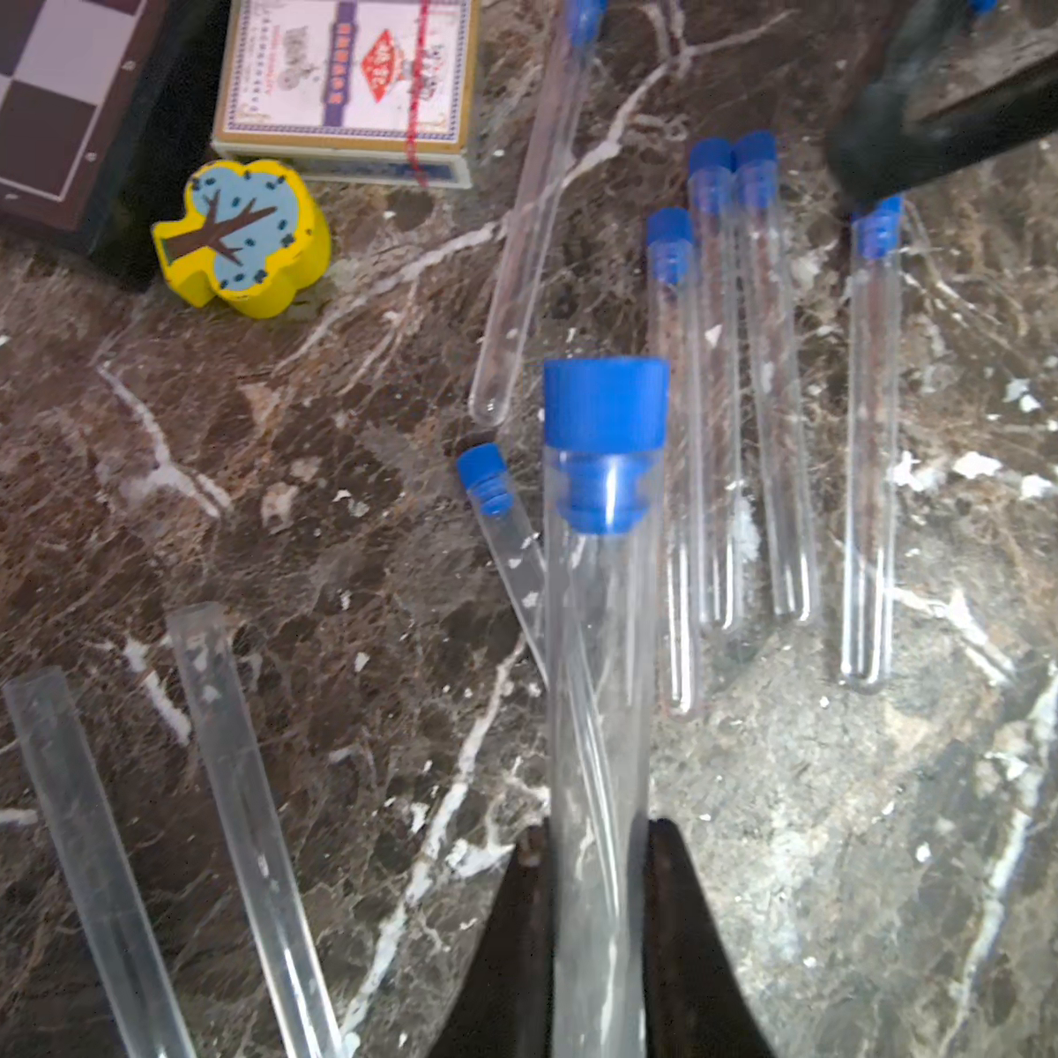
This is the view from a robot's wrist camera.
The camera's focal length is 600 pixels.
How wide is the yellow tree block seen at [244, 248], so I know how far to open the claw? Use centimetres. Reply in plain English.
The estimated width of the yellow tree block seen at [244, 248] is 5.6 centimetres.
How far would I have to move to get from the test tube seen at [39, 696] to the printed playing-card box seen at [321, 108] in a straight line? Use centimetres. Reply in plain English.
Going straight from the test tube seen at [39, 696] to the printed playing-card box seen at [321, 108] covers 21.0 centimetres.
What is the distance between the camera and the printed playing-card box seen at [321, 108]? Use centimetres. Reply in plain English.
From where the picture was taken, the printed playing-card box seen at [321, 108] is about 20.6 centimetres away.
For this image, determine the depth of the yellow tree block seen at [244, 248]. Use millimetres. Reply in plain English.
The yellow tree block seen at [244, 248] appears at a camera distance of 204 millimetres.
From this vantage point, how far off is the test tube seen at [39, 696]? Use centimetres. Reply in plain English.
The range from the camera to the test tube seen at [39, 696] is 19.8 centimetres.
